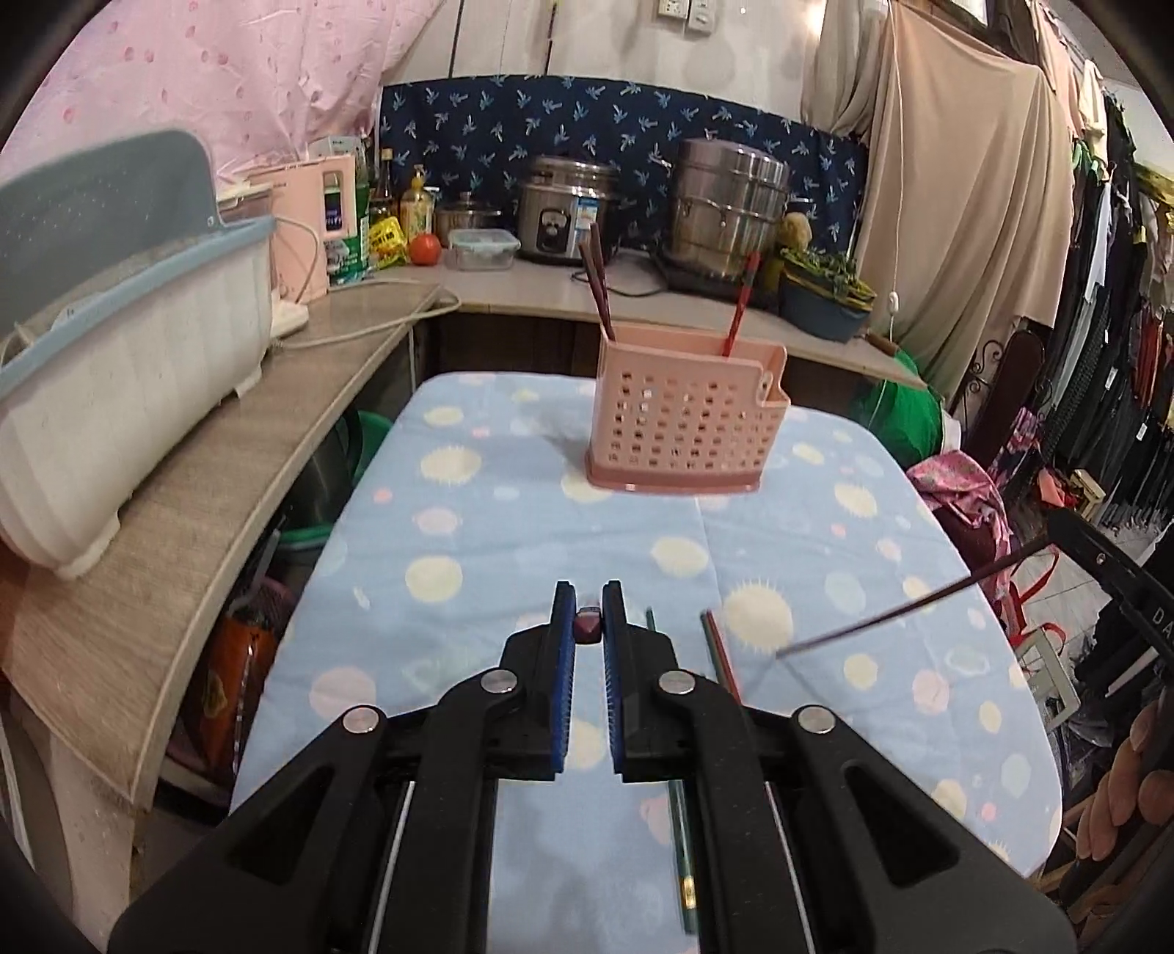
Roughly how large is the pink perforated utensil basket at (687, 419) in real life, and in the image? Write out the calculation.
Real span ≈ 15.9 cm
Edges: (680, 493), (700, 331)
Span in the image = √((700 - 680)² + (493 - 331)²) = 163 px
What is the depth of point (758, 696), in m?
0.275
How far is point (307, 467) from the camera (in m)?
0.556
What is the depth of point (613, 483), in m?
0.436
